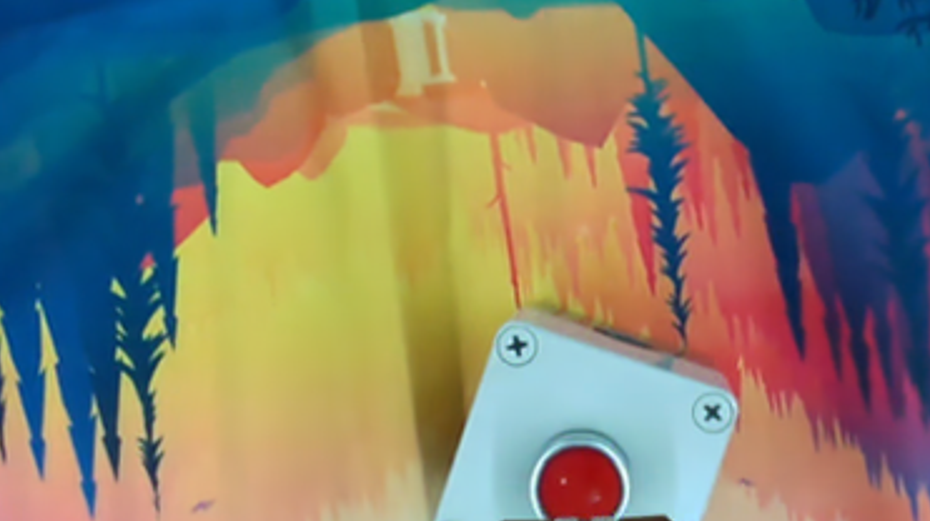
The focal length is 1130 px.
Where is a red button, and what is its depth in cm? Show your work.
Pixel: (580, 482)
Edge pixels: (537, 484), (622, 480)
Size in pixels = √((622 − 537)² + (484 − 480)²) = 85 px
Real size ≈ 2.4 cm
Distance = focal length × real size ÷ size in pixels = 1130 × 2.4 ÷ 85 = 31.9 cm
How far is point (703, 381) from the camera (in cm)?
32.7
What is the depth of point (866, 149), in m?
0.401
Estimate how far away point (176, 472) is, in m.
0.411
